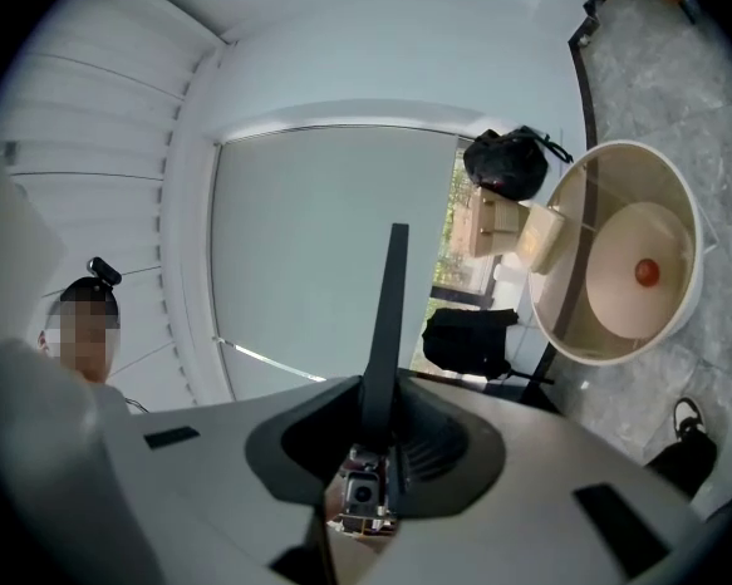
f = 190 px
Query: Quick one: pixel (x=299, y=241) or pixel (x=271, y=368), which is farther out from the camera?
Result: pixel (x=271, y=368)
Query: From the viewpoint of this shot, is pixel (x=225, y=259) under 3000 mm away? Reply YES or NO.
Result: YES.
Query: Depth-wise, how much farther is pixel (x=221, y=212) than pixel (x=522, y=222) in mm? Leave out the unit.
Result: 515
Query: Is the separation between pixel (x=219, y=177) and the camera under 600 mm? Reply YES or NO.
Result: NO.
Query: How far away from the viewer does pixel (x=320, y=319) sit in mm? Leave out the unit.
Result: 1172
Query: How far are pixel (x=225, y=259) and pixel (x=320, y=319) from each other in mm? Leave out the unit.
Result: 899
